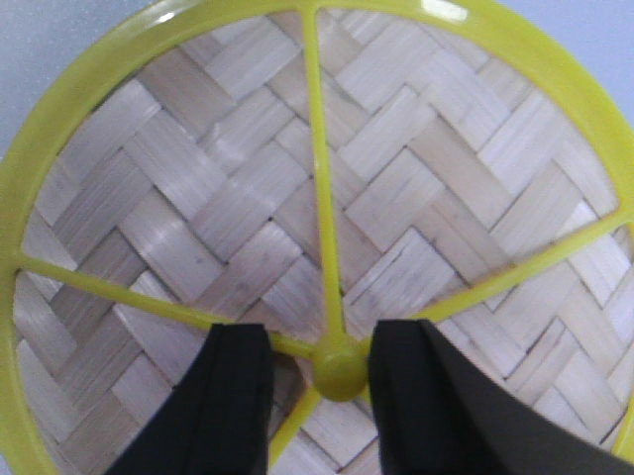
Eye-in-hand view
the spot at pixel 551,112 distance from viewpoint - 0.144m
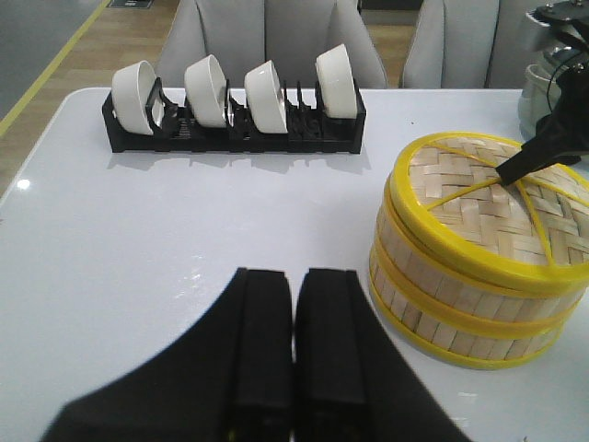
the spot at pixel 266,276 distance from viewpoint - 0.109m
